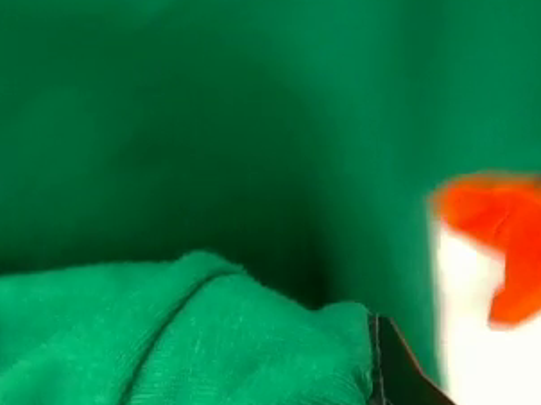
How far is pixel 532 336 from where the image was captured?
0.64 m

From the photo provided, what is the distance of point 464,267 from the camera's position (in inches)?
27.90

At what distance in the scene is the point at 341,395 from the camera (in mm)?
97

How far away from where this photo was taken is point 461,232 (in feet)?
2.43

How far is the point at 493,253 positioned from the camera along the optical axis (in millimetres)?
714
